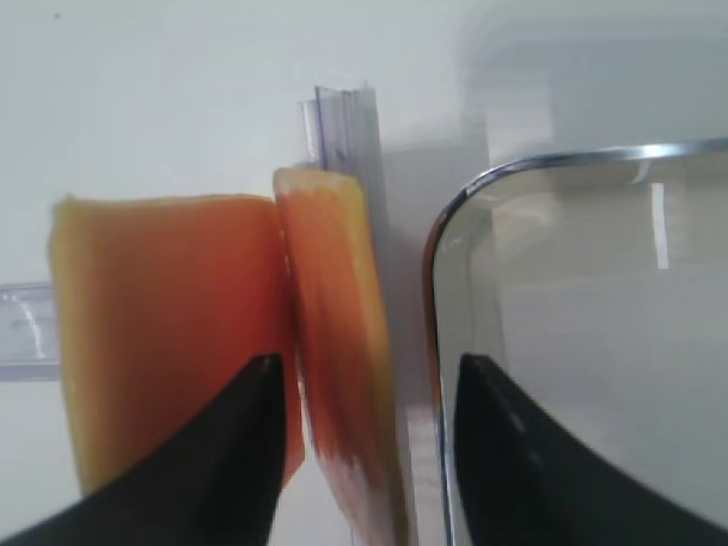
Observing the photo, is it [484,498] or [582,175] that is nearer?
[484,498]

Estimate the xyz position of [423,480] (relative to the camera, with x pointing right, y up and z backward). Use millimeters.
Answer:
(19, -67, -194)

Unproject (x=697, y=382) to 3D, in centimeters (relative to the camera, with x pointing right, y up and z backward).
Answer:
(9.4, -3.1, -16.8)

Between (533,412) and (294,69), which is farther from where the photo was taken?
(294,69)

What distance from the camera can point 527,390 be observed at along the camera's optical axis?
0.180 meters

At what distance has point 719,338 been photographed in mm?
164

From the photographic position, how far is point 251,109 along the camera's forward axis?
18.0 centimetres

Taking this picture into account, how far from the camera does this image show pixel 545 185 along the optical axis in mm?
165

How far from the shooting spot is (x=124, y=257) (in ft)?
0.328

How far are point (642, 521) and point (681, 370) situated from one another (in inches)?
4.69

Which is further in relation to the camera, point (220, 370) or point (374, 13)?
point (374, 13)

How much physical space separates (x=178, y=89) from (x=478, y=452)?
0.145 meters

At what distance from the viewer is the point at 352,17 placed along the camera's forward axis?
6.61 inches

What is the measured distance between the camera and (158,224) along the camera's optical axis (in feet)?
0.355

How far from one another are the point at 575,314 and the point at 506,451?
0.318 ft

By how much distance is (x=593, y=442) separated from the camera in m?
0.178

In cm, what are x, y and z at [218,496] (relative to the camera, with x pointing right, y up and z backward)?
(-1.8, -2.7, -7.4)

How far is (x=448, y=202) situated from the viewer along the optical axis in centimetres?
17.3

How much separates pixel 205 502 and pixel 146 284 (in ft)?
0.153

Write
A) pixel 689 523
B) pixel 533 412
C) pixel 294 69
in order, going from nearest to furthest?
1. pixel 689 523
2. pixel 533 412
3. pixel 294 69

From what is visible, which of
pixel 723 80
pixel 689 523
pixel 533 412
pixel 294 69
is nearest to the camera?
pixel 689 523

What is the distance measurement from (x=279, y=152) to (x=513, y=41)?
2.99 inches

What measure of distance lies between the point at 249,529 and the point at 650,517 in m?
0.058
